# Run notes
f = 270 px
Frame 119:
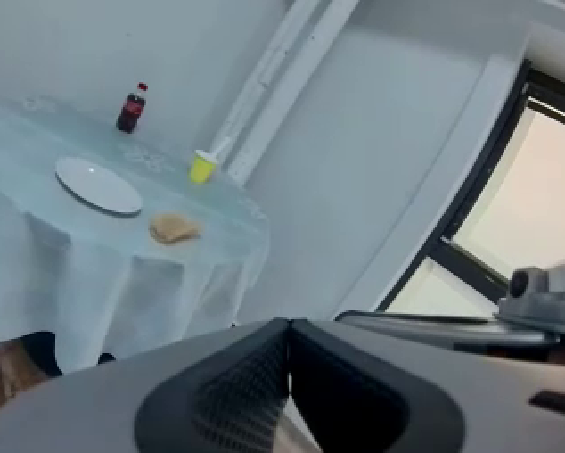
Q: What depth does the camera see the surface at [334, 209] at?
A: About 995 mm.
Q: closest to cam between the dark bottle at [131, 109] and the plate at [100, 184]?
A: The plate.
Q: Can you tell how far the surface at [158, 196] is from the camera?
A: About 518 mm.
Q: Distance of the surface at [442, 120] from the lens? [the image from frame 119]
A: About 789 mm.
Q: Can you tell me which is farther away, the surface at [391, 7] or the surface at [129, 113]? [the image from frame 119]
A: The surface at [391, 7].
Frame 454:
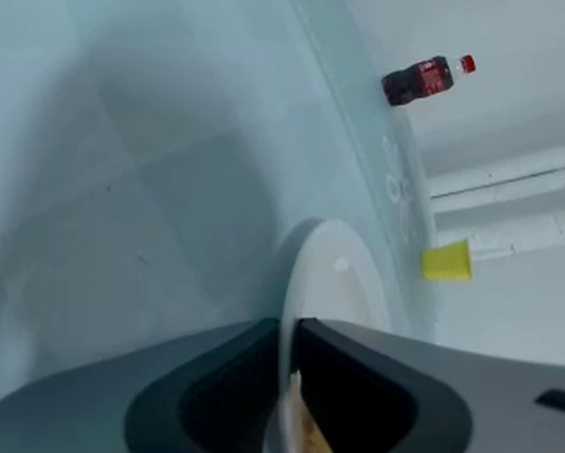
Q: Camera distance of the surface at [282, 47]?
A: About 156 mm.
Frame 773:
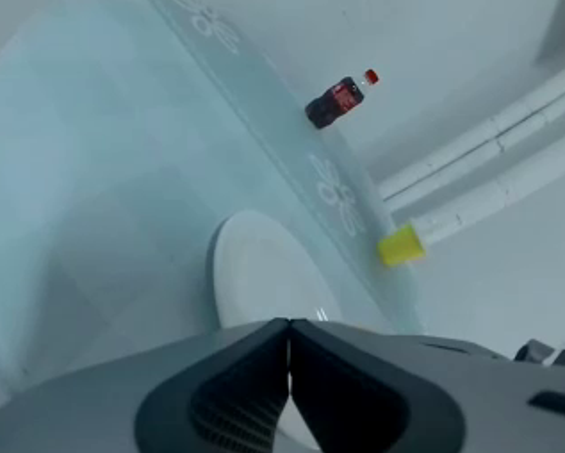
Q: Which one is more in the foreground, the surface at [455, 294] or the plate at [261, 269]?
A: The plate at [261, 269].
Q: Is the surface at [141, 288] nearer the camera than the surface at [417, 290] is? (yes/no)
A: Yes.
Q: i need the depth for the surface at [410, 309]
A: About 482 mm.
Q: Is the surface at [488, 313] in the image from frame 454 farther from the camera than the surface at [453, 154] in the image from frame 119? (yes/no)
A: No.
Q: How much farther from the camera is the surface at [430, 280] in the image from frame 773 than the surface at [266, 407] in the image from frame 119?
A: 715 mm.
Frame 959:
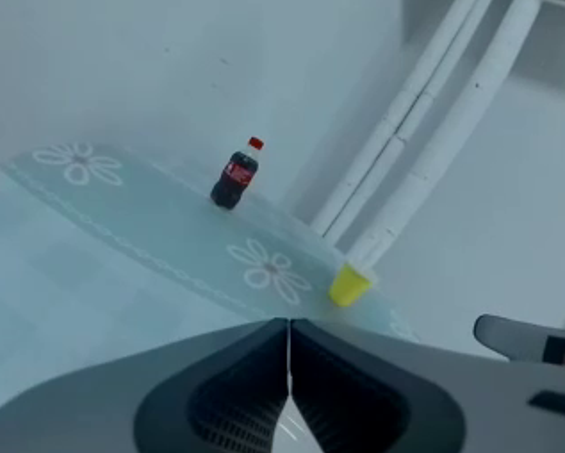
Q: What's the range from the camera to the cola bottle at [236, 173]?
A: About 526 mm.
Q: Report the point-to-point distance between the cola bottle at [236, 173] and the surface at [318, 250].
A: About 284 mm.
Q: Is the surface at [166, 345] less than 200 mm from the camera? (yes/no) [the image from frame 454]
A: Yes.
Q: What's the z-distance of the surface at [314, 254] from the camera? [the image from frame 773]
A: About 282 mm.
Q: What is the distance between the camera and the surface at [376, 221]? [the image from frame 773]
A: About 566 mm.
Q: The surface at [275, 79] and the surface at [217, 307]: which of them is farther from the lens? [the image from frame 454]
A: The surface at [275, 79].
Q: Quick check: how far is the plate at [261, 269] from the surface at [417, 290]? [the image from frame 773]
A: About 545 mm.
